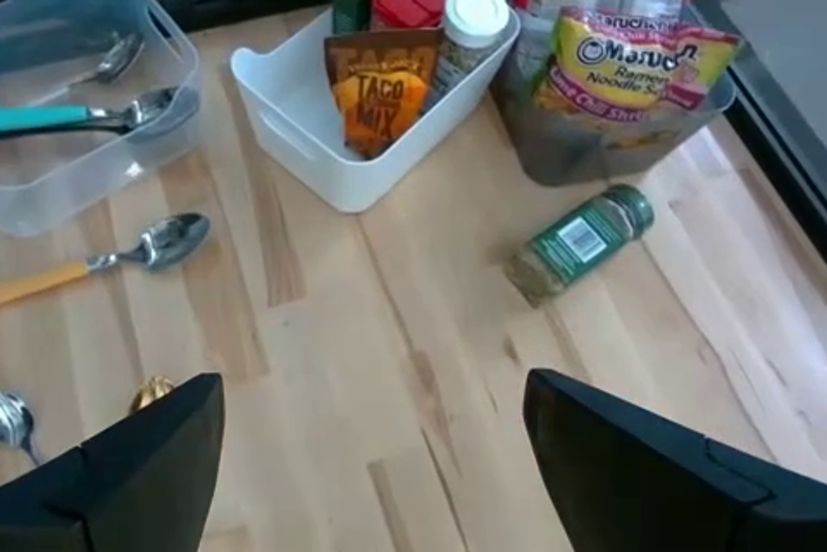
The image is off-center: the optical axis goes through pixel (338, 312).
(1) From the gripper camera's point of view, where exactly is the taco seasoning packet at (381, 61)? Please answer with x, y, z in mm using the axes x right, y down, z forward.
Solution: (31, -163, 373)
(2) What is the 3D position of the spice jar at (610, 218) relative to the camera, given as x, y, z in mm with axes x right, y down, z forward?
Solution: (201, -64, 406)
